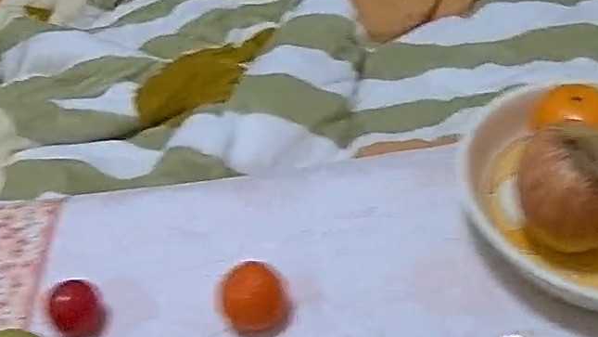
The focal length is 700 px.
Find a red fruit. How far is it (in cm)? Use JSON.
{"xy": [75, 307], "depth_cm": 36.2}
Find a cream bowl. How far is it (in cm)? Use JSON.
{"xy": [561, 285], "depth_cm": 31.3}
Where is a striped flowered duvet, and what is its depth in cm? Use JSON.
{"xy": [101, 45], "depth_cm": 95.4}
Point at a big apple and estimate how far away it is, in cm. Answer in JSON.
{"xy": [578, 185], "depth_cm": 32.2}
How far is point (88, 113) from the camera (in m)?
0.852
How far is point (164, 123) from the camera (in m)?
0.844
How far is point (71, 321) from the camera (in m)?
0.360
